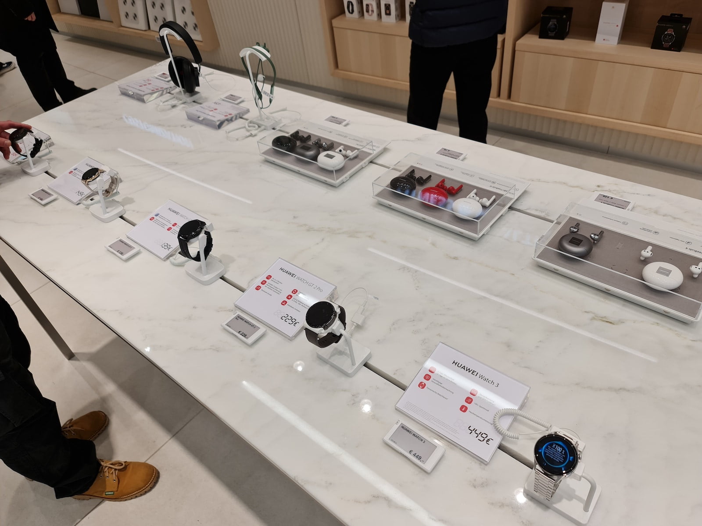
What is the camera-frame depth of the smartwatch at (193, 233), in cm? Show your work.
Opposite edges: (195, 219), (195, 261)
Actual size parallel to the image plane ≈ 8.1 cm
Size in pixels = 261 - 219 = 42 px
Focal length ≈ 510 px
Depth = focal length * actual size / size in pixels = 510 * 8.1 / 42 = 98.4 cm
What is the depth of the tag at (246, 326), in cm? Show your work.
Opposite edges: (229, 318), (259, 338)
Actual size parallel to the image plane ≈ 6.3 cm
Size in pixels = sqrt((259 - 229)^2 + (338 - 318)^2) = 36 px
Depth = focal length * actual size / size in pixels = 510 * 6.3 / 36 = 89.2 cm
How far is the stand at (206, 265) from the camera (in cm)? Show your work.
Opposite edges: (197, 237), (220, 277)
Actual size parallel to the image plane ≈ 9.1 cm
Size in pixels = sqrt((220 - 197)^2 + (277 - 237)^2) = 46 px
Depth = focal length * actual size / size in pixels = 510 * 9.1 / 46 = 100.9 cm
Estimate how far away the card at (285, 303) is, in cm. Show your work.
Opposite edges: (234, 305), (335, 286)
Actual size parallel to the image plane ≈ 18.6 cm
Size in pixels = sqrt((335 - 234)^2 + (305 - 286)^2) = 103 px
Depth = focal length * actual size / size in pixels = 510 * 18.6 / 103 = 92.1 cm
